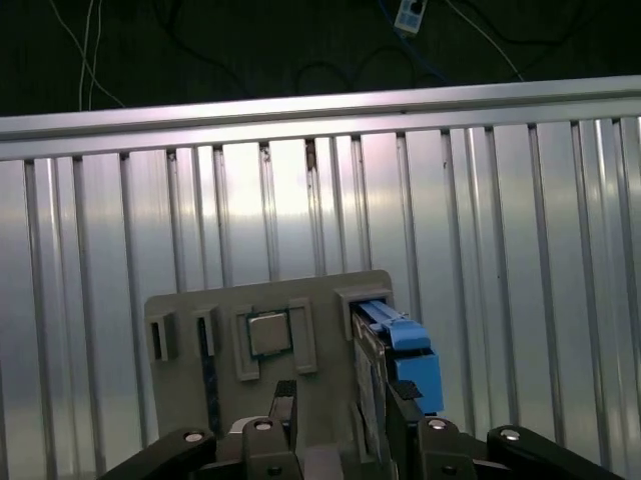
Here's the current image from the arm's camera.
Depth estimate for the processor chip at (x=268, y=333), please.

32.2 centimetres

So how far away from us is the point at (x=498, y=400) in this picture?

34.7 centimetres

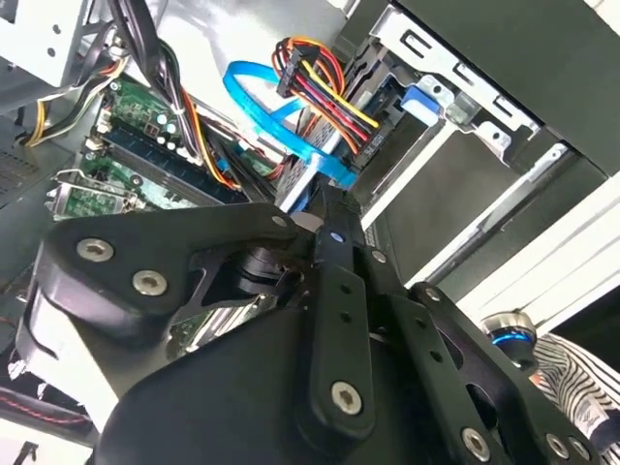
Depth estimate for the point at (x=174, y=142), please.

32.0 centimetres

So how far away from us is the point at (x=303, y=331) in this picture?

7.9 centimetres

